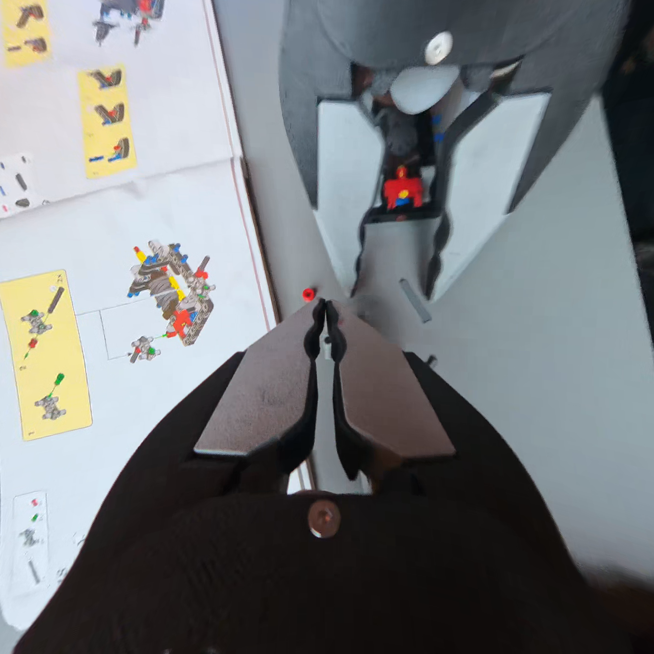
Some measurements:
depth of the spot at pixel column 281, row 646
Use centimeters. The depth of the spot at pixel column 281, row 646 is 3.7 centimeters.
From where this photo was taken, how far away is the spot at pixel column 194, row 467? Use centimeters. Looking through the camera, the spot at pixel column 194, row 467 is about 6.2 centimeters away.
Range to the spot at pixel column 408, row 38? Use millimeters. The spot at pixel column 408, row 38 appears at a camera distance of 78 millimeters.
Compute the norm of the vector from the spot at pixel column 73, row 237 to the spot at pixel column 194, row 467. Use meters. The actual distance between the spot at pixel column 73, row 237 and the spot at pixel column 194, row 467 is close to 0.213 meters.
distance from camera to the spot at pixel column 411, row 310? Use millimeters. The z-distance from the camera to the spot at pixel column 411, row 310 is 179 millimeters.
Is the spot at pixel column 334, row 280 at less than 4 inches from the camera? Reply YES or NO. NO
